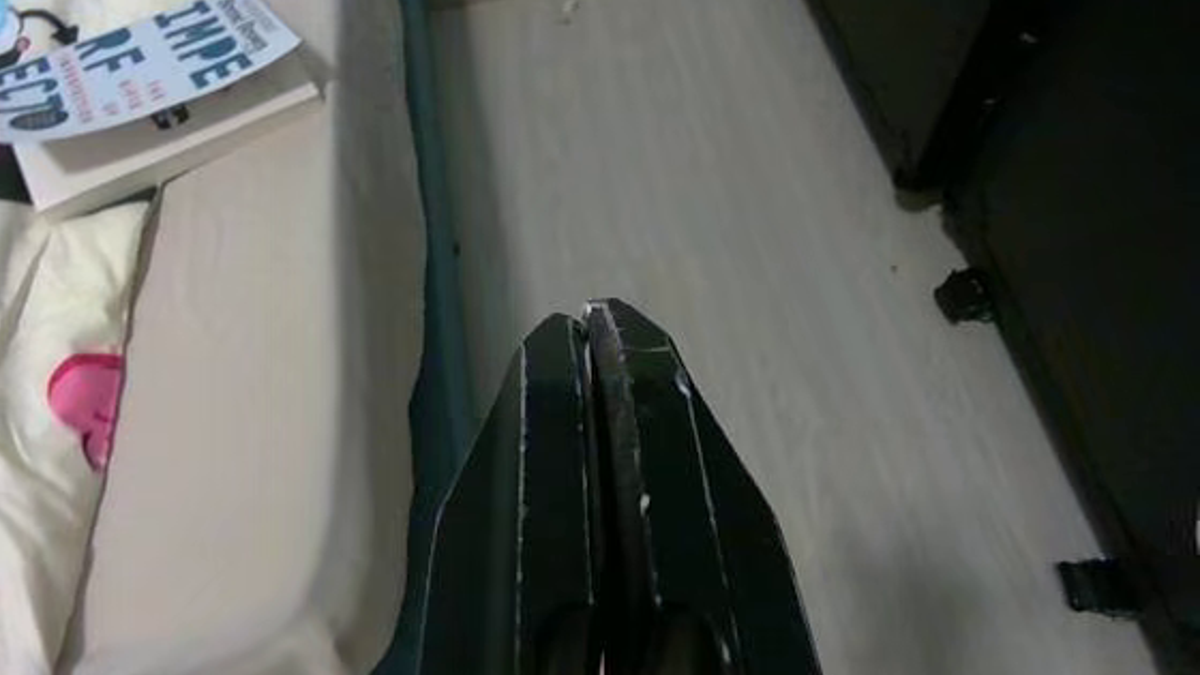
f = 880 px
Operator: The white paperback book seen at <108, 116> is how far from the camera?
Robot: 0.570 metres
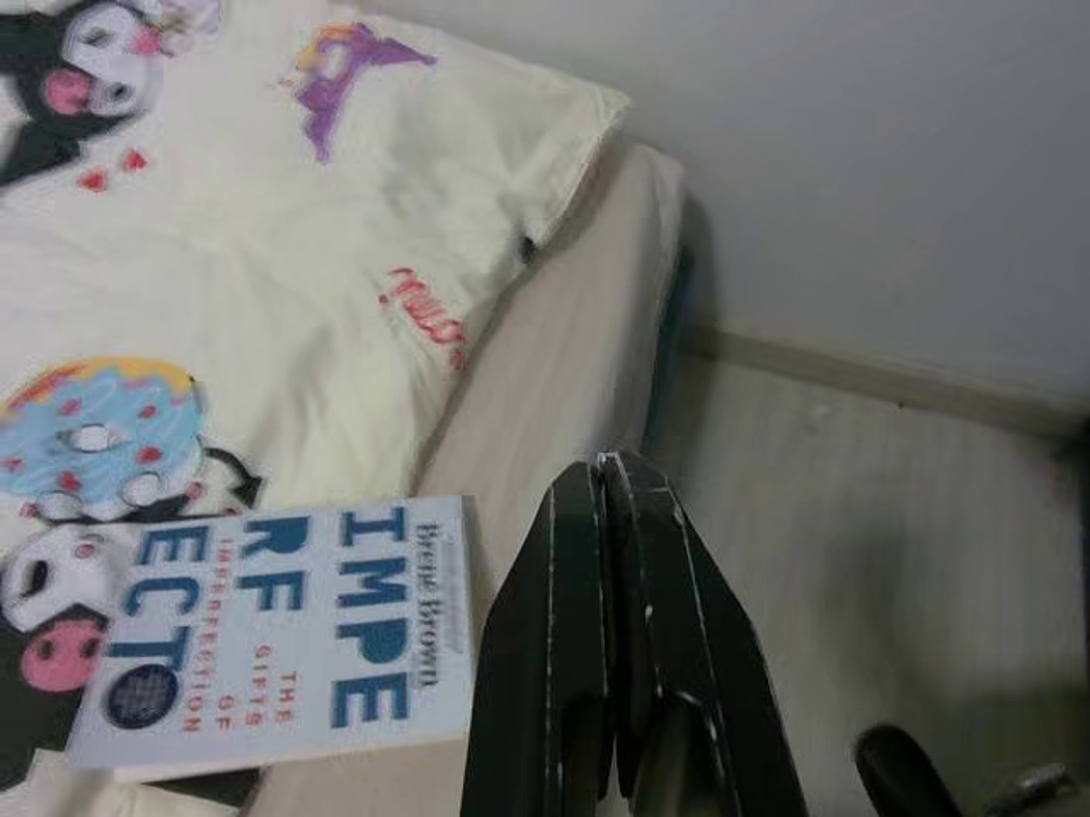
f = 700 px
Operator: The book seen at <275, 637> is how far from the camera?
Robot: 0.396 metres
